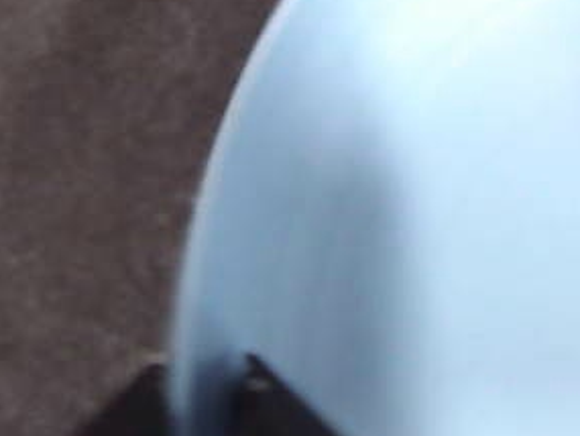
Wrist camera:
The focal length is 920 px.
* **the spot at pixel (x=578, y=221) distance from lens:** 15.7 cm
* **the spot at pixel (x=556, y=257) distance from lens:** 15.6 cm
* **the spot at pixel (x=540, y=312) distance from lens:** 15.5 cm
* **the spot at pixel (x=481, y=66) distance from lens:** 15.6 cm
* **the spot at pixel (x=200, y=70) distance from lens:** 15.8 cm
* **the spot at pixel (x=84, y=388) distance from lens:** 15.1 cm
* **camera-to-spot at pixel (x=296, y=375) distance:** 14.6 cm
